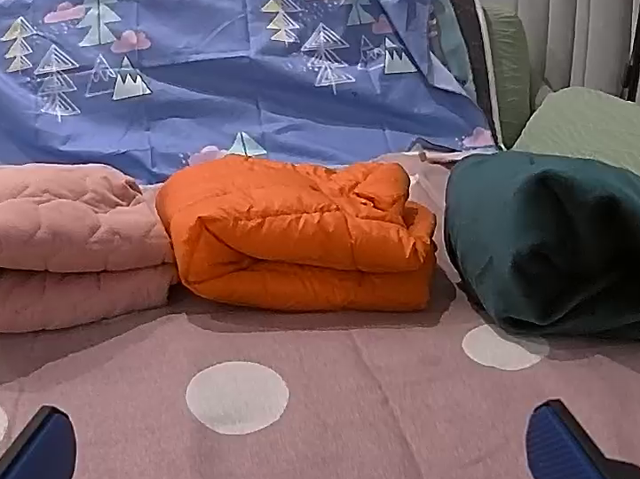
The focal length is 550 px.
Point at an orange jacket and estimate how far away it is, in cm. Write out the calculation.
Pixel: (265, 234)
Endpoints: (167, 228), (433, 242)
Size in the image = √((433 - 167)² + (242 - 228)²) = 266 px
True size ≈ 21.9 cm
Depth = focal length × true size / size in the image = 550 × 21.9 / 266 = 45.3 cm
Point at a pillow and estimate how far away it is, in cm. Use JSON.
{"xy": [576, 122], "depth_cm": 100.3}
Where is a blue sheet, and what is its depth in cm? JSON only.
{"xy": [146, 74], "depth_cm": 107.8}
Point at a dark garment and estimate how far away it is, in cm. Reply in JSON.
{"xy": [557, 242], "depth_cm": 35.3}
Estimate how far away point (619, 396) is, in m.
0.303
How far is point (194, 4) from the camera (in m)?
1.092
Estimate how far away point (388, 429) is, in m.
0.306
